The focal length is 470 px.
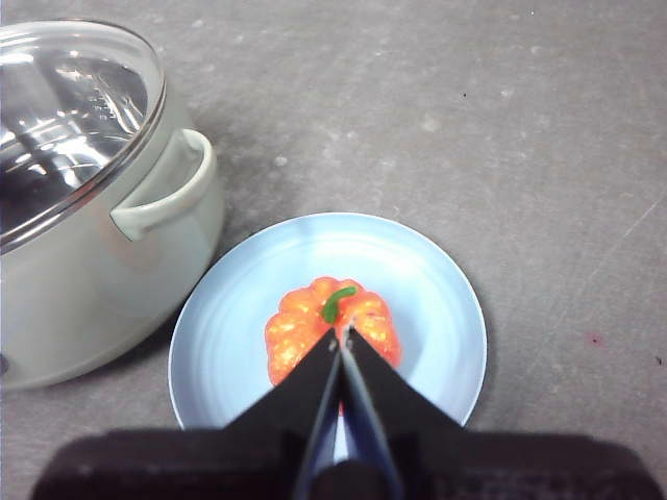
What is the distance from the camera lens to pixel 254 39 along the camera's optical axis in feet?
1.92

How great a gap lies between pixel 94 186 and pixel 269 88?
0.32 metres

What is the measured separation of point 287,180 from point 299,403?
354 mm

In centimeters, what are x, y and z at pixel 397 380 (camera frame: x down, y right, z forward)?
(2.7, 1.1, 9.7)

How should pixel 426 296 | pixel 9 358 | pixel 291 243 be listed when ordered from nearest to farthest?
pixel 9 358 < pixel 426 296 < pixel 291 243

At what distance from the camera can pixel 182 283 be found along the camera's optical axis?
0.32 meters

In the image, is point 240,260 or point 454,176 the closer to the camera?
point 240,260

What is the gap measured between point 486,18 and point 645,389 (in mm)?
448

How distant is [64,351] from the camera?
0.905 feet

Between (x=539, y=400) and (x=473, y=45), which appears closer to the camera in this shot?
(x=539, y=400)

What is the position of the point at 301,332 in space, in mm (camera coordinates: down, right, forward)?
(48, -23, 265)

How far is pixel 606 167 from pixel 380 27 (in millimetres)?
318

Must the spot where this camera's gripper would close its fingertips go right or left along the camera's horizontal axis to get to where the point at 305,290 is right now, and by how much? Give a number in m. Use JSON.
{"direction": "left", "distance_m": 0.022}

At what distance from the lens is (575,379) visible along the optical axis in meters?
0.29

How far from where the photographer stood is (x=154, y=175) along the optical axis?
0.27 m

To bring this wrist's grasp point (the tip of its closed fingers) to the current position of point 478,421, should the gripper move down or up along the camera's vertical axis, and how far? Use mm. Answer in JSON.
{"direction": "down", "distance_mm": 78}

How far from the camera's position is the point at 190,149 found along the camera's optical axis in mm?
288

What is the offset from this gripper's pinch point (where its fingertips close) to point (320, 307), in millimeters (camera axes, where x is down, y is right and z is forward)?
(9, -12, 140)

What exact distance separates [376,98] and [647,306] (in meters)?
0.31

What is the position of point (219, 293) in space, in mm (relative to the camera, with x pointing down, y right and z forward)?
(32, -89, 342)

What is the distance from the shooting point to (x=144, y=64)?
1.021 ft

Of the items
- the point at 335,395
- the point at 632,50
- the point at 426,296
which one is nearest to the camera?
the point at 335,395

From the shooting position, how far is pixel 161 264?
292mm

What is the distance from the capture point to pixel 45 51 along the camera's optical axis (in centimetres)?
35.0

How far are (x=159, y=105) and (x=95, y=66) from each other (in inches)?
4.60

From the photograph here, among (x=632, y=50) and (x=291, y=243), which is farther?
(x=632, y=50)

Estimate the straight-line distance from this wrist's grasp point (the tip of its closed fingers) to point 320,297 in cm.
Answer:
14.4
